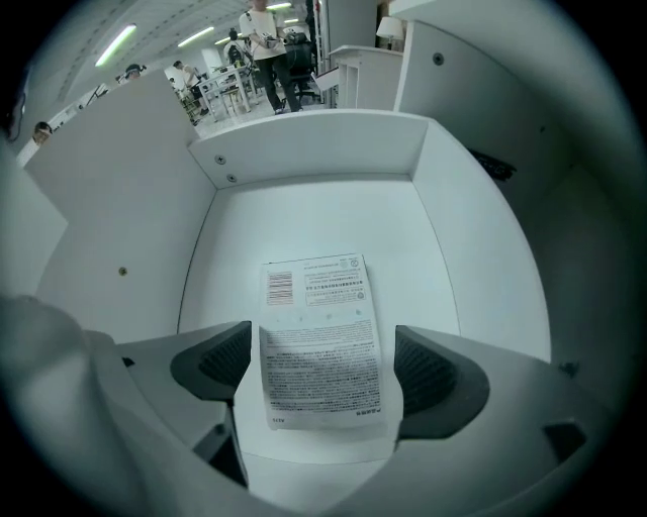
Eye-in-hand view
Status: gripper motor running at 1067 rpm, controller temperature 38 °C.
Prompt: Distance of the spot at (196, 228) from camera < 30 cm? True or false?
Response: true

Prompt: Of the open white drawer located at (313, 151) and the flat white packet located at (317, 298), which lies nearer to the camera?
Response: flat white packet

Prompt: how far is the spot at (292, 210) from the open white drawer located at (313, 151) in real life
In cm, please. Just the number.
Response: 7

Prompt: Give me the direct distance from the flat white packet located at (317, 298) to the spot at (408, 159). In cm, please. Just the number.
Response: 19

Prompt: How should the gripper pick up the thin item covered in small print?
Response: Gently by its side edges, without creasing it.

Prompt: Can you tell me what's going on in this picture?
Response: A gripper with dark finger pads is poised over a flat, printed white item in a white compartment, with people and furniture in a bright room behind.

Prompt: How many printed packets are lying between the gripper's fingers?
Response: There is one printed packet between the fingers.

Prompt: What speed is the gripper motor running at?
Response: 1067 rpm.

